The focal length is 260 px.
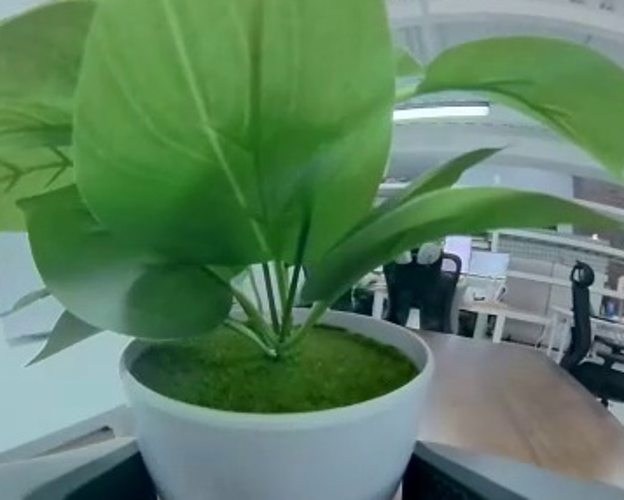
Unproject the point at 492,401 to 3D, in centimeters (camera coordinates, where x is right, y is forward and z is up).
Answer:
(30.0, 34.3, -22.3)

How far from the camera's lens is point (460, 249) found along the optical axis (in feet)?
7.799

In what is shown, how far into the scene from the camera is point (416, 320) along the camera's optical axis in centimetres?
164.0

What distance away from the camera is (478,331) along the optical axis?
2366 mm

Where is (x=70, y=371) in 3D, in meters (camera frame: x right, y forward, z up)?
(-0.321, 0.241, -0.144)

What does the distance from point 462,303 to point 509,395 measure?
1447 millimetres

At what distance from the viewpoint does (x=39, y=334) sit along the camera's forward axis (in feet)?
1.003

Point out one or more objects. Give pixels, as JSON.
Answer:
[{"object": "small white pot", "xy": [275, 437]}]

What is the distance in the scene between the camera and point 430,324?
5.327 feet

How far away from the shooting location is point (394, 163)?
3.961m

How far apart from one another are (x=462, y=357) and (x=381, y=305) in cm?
150.6

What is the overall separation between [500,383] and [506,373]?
0.249ft

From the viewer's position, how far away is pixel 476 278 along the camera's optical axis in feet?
6.642

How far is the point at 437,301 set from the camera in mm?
1580
